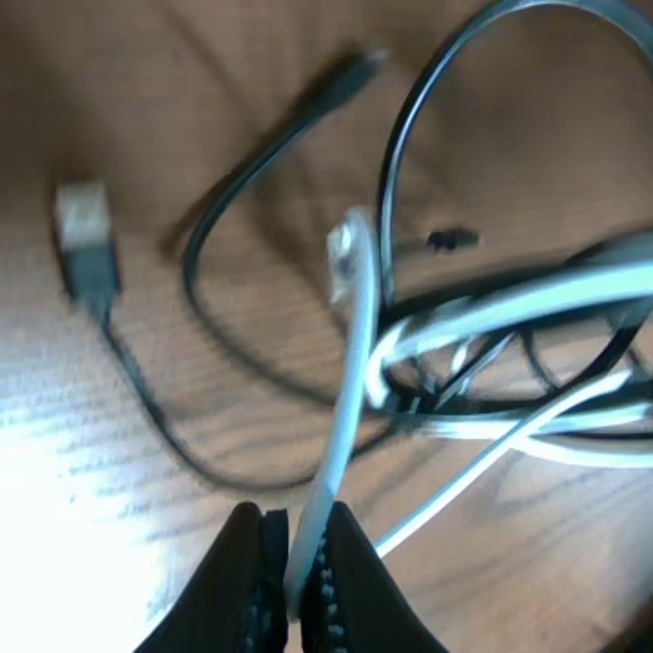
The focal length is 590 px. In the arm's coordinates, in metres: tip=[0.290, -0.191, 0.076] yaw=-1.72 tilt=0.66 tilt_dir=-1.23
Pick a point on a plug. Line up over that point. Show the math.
Plug: at (89, 262)
Spot straight below the gripper: (113, 404)
Offset right in the image ≈ -0.006 m
Offset up in the image ≈ 0.040 m
Image right, in the arm's axes = (cos(yaw), sin(yaw)) = (cos(-1.72), sin(-1.72)) = (-0.149, -0.989)
Image up, in the arm's axes = (-sin(yaw), cos(yaw)) = (0.989, -0.149)
Move = offset right × image right + offset up × image up = -0.006 × (-0.149, -0.989) + 0.040 × (0.989, -0.149) = (0.040, 0.000) m
Goal = tip + move = (0.290, -0.191) + (0.040, 0.000) = (0.330, -0.191) m
Distance to move = √(0.040² + 0.000²) = 0.040 m
Lined up before moving (within 0.02 m)? 0.040 ≥ 0.02, so no
